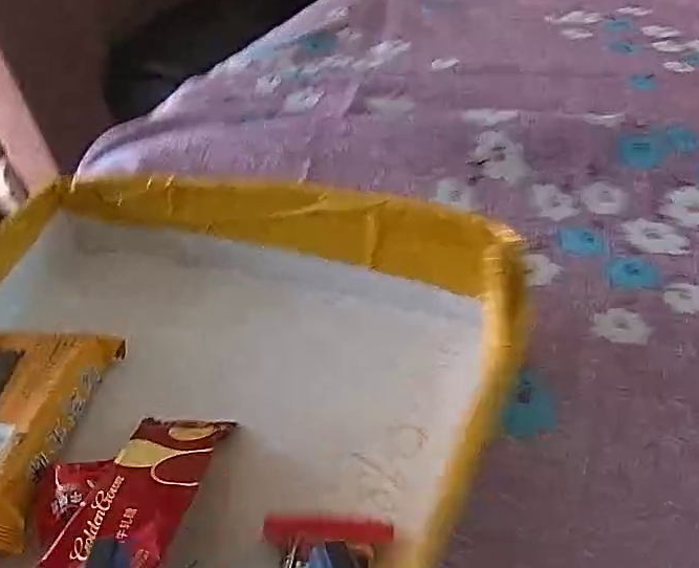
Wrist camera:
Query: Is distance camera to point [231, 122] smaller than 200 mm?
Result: No
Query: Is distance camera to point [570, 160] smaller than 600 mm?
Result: Yes
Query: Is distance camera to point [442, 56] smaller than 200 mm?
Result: No
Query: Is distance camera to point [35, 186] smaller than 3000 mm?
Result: Yes
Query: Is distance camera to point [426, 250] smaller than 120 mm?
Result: No
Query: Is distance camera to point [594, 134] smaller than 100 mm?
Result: No
